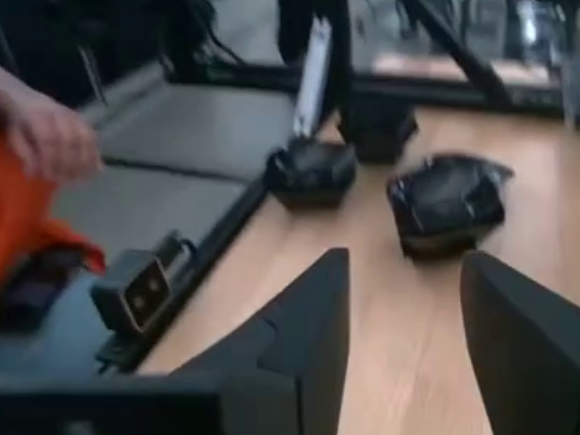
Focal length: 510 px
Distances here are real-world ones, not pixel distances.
point-to-point distance the spot at pixel [196, 245]–the spot at pixel [382, 196]: 18.0cm
front-most of the spot at pixel [542, 191], the spot at pixel [464, 434]: the spot at pixel [464, 434]
estimated 3D distance, the spot at pixel [420, 341] to the spot at pixel [448, 375]: 3.3cm
viewer distance to the spot at pixel [196, 245]: 47.6cm
the spot at pixel [420, 341] vs the spot at pixel [382, 196] nearer: the spot at pixel [420, 341]
